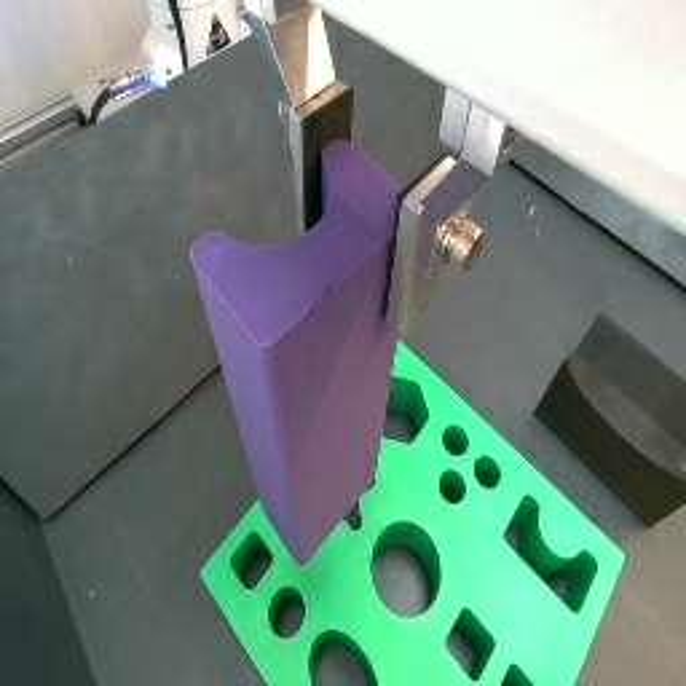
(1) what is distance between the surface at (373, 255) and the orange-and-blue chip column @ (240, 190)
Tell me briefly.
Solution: I can't spot any orange-and-blue chip column.
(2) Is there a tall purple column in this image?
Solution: yes
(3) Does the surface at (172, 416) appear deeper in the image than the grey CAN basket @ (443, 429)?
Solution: I can't see the grey CAN basket here.
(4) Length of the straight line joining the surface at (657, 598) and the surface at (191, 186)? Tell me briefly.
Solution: Around 496 millimeters, point to point.
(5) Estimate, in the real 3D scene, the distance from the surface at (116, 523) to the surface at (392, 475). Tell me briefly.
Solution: 254 millimeters
